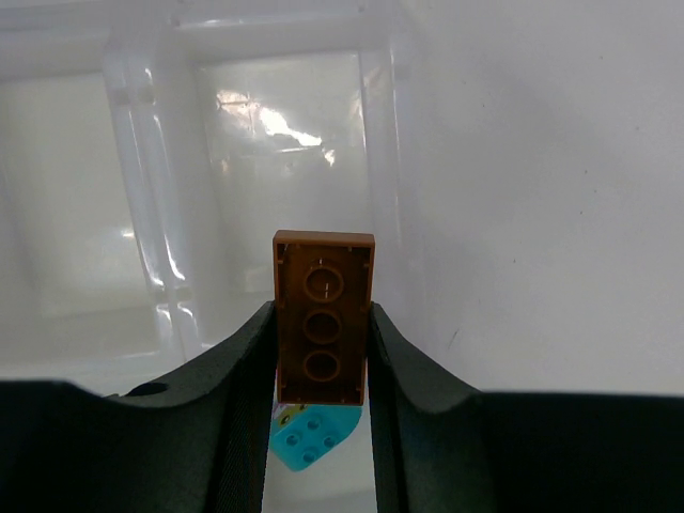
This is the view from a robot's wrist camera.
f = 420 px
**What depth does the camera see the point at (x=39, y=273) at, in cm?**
About 26 cm.

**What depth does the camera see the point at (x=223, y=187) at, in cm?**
About 26 cm.

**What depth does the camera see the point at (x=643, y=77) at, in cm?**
About 27 cm.

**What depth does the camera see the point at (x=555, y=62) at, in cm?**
About 26 cm.

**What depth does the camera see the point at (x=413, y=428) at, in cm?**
About 6 cm.

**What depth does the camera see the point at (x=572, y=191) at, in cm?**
About 28 cm.

